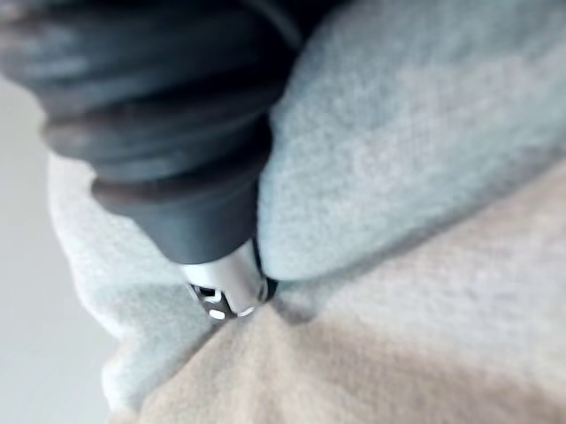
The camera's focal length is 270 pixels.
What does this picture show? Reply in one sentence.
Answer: A gripper with a black sleeve and a silver tip is up against soft, creased grey-blue and beige fabric.
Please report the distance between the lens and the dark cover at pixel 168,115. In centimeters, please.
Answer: 5.4cm.
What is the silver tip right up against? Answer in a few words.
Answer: The soft, creased fabric
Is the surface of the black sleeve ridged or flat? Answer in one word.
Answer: Ridged
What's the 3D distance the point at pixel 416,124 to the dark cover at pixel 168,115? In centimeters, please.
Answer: 5.0cm.
